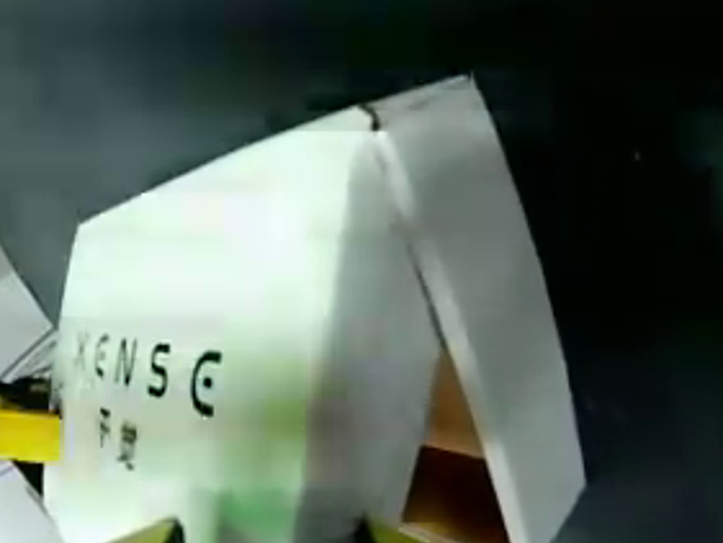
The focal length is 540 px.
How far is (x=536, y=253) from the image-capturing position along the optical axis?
141 millimetres

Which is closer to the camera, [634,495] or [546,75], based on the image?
[546,75]

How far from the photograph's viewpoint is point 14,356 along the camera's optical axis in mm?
2591

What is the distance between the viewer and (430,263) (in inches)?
4.60

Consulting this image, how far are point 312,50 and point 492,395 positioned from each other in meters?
0.108

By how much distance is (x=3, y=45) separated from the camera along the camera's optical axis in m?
0.283

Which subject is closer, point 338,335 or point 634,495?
point 338,335

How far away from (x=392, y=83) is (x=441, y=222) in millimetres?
49

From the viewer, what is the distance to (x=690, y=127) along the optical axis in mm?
98

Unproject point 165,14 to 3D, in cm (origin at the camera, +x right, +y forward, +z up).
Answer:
(-6.9, 17.8, 10.0)

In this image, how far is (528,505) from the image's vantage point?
0.144m

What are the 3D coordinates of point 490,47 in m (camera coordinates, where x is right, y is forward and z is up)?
(0.032, 0.119, 0.053)

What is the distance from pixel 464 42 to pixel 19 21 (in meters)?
0.277

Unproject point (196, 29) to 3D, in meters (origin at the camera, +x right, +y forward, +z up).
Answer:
(-0.055, 0.174, 0.088)

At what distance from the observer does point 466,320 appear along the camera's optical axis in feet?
0.401

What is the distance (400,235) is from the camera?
11.9 centimetres

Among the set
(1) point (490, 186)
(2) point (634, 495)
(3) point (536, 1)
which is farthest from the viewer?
(2) point (634, 495)

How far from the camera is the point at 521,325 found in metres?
0.136

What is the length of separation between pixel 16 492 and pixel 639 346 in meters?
3.488

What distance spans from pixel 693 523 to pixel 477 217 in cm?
13.2

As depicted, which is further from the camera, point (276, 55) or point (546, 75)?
point (276, 55)

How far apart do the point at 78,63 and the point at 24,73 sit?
0.295 feet

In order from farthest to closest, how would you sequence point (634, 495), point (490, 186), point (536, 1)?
point (634, 495) → point (490, 186) → point (536, 1)
